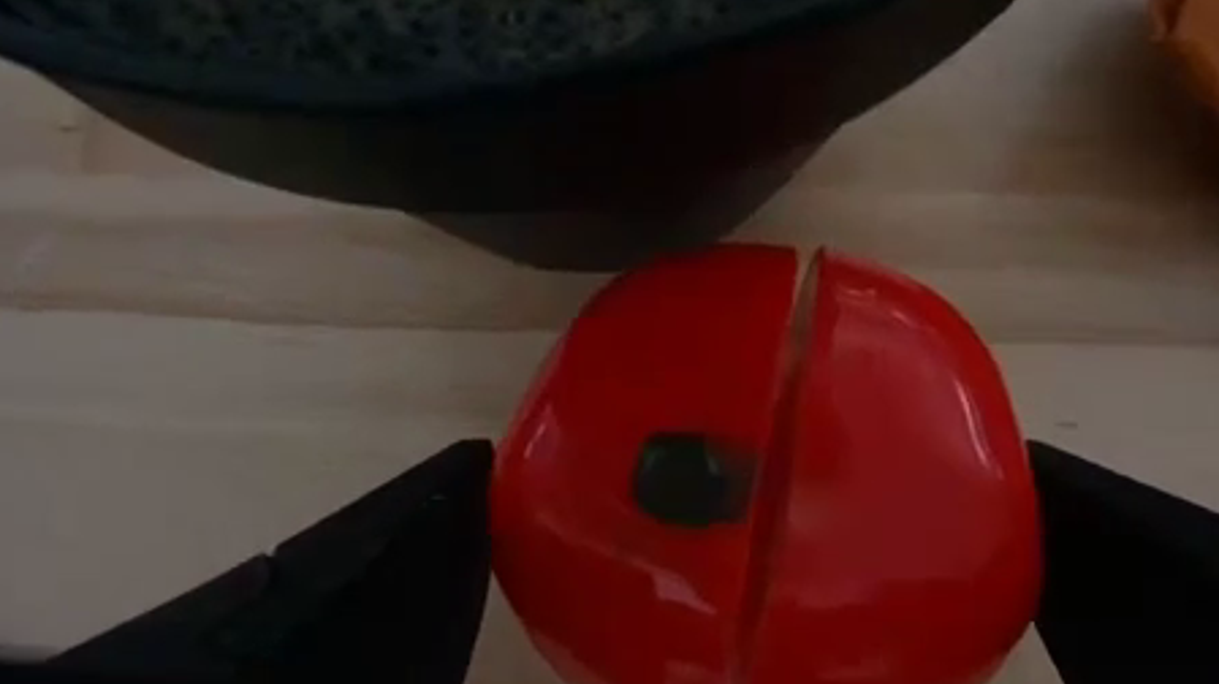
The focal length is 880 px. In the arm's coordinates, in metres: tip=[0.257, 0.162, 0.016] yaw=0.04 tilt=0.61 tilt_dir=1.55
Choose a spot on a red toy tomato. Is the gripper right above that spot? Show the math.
Red toy tomato: pixel (766, 506)
Spot straight below the gripper: (751, 490)
Gap right in the picture ≈ -0.002 m
Gap up in the picture ≈ -0.004 m
Picture right, in the arm's axes = (cos(yaw), sin(yaw)) = (cos(0.04), sin(0.04)) = (0.999, 0.040)
Picture up, in the arm's axes = (-sin(yaw), cos(yaw)) = (-0.040, 0.999)
Move = gap right · picture right + gap up · picture up = -0.002 · (0.999, 0.040) + (-0.004) · (-0.040, 0.999) = (-0.002, -0.004) m
Goal = tip + move = (0.257, 0.162) + (-0.002, -0.004) = (0.255, 0.158) m
Length of the move = √((-0.002)² + (-0.004)²) = 0.004 m
Lined up (within 0.02 m)? 0.004 < 0.02, so yes
